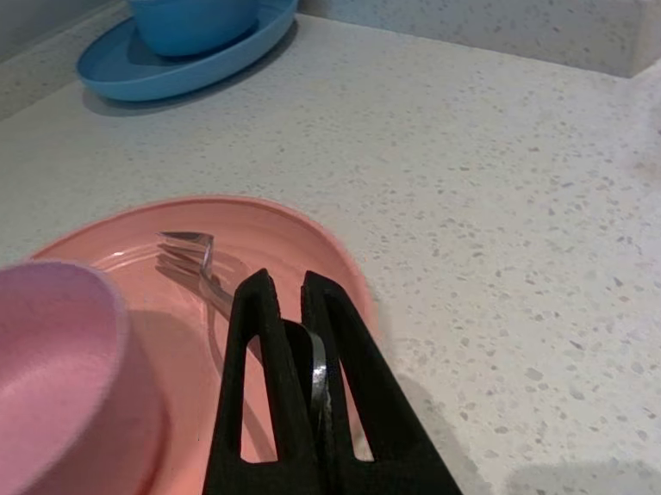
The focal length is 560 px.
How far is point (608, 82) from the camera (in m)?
0.33
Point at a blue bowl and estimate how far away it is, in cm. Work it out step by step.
Pixel: (187, 27)
Edges: (138, 28), (251, 28)
Span in pixels = 251 - 138 = 113 px
Actual span ≈ 9.9 cm
Depth = focal length · actual span / span in pixels = 560 · 9.9 / 113 = 49.1 cm
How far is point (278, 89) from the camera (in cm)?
43.0
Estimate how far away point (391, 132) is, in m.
0.35
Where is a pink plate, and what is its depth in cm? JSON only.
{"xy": [183, 341], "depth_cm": 24.8}
